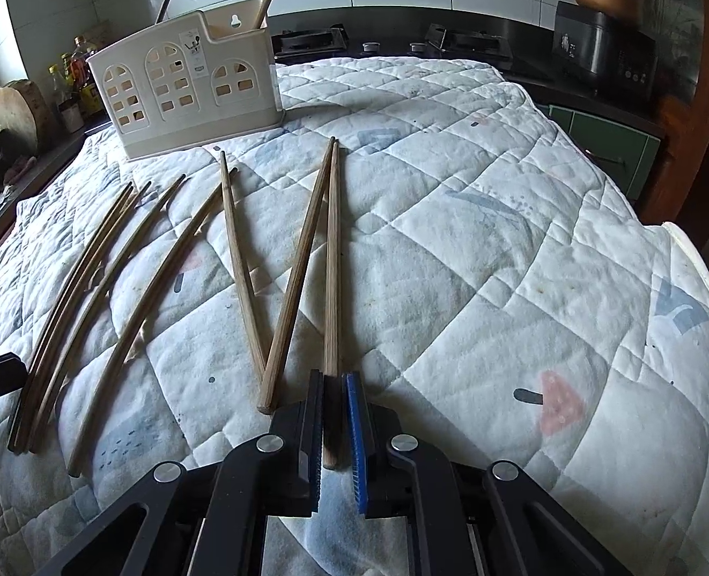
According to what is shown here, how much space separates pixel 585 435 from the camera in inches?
4.03

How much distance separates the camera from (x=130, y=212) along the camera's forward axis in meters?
0.224

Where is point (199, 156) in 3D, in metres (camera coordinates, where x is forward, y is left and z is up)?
(0.276, 0.147, 0.128)

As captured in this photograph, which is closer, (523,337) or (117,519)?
(117,519)

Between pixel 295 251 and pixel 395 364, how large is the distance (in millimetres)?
85

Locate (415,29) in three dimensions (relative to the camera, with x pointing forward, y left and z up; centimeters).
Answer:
(82.7, -22.0, 85.0)

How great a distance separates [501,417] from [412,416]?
36 mm

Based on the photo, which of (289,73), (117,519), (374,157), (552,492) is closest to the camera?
(117,519)

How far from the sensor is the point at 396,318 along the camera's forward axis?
149 millimetres

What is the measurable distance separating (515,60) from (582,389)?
3.026ft

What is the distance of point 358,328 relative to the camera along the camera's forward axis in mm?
146

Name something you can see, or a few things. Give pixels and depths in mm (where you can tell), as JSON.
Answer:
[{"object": "dark cooker", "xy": [599, 51]}, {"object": "holder", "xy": [192, 94], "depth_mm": 255}]

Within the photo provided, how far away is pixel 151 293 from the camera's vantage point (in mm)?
160

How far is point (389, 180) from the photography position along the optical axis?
222mm

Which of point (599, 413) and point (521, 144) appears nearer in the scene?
point (599, 413)

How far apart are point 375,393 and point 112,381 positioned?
0.420 ft

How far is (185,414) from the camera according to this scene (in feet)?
0.394

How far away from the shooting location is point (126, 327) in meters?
0.142
